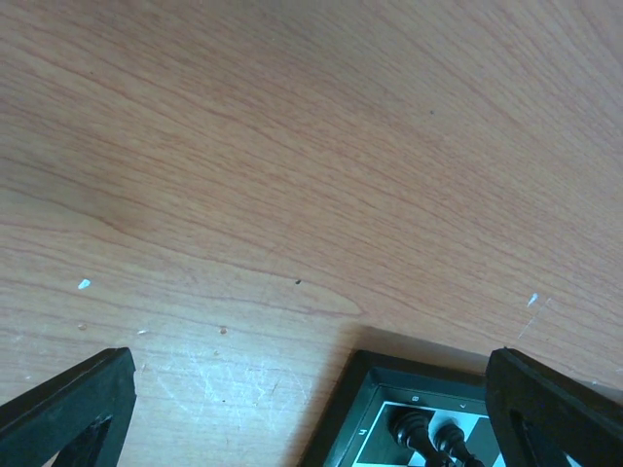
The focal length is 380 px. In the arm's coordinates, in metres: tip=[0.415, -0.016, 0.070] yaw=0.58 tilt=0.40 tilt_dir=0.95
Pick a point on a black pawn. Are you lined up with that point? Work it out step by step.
Black pawn: at (410, 428)
Going straight down, the gripper lands at: (256, 286)
Gap right in the picture ≈ 0.060 m
Gap up in the picture ≈ -0.069 m
Picture right, in the arm's axes = (cos(yaw), sin(yaw)) = (cos(0.58), sin(0.58)) = (0.836, 0.548)
Picture up, in the arm's axes = (-sin(yaw), cos(yaw)) = (-0.548, 0.836)
Move = gap right * picture right + gap up * picture up = 0.060 * (0.836, 0.548) + (-0.069) * (-0.548, 0.836) = (0.088, -0.025) m
Target = tip + move = (0.415, -0.016) + (0.088, -0.025) = (0.503, -0.041) m
Distance to move = sqrt(0.088^2 + (-0.025)^2) = 0.091 m
Lined up (within 0.02 m)? 0.091 >= 0.02, so no
